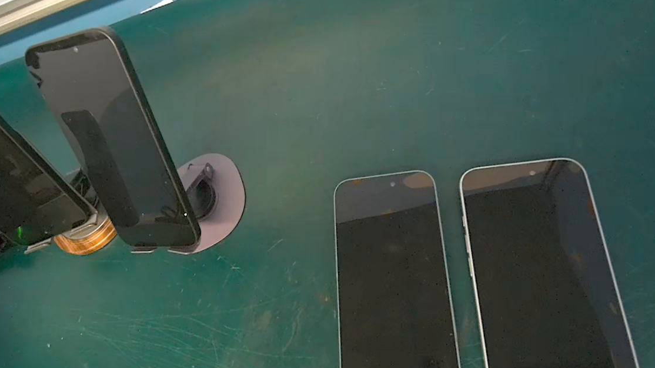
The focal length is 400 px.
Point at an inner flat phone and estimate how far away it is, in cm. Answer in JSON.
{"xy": [393, 295], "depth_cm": 26.2}
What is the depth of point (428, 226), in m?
0.270
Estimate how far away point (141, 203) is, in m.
0.278
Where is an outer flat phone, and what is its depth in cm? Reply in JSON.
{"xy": [552, 301], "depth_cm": 23.2}
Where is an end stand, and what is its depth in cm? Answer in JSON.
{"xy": [227, 196], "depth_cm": 33.8}
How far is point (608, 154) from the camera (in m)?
0.252
